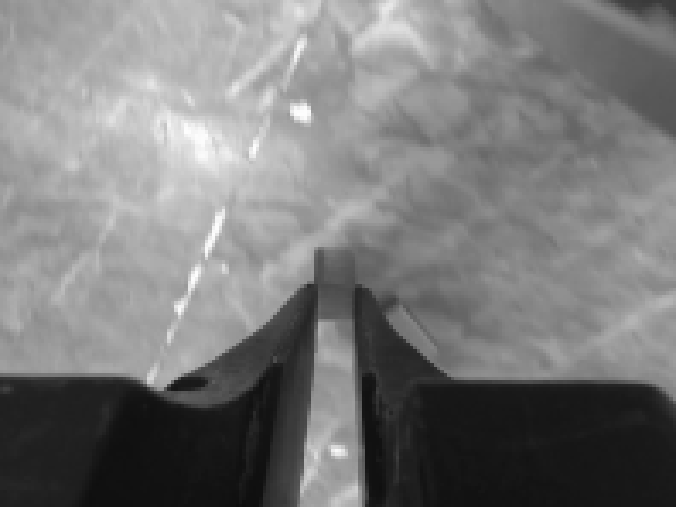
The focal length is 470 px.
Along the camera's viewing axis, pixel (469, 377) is 189 mm out.
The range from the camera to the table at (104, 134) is 149 mm.
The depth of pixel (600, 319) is 177 mm.
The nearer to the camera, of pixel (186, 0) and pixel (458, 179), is pixel (186, 0).
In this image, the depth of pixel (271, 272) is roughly 170 mm.
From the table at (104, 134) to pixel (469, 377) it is 160 mm.
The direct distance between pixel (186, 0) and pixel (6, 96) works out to 65 mm.
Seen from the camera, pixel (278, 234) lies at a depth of 163 mm.
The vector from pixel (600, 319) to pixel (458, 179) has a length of 81 mm.
